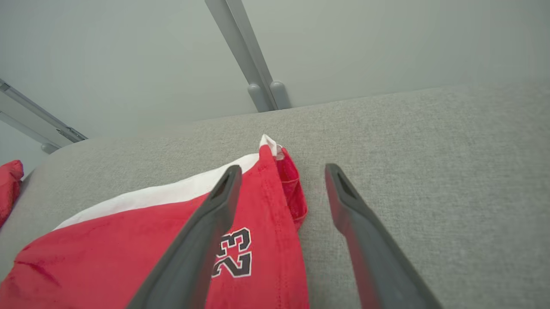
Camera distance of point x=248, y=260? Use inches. Approximately 6.5 in.
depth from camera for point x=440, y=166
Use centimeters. Depth: 18.4 cm.
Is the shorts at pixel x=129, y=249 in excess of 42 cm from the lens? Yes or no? No
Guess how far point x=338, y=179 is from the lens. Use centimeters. That's 9.8 cm.
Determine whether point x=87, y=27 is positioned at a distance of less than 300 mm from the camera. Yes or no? No
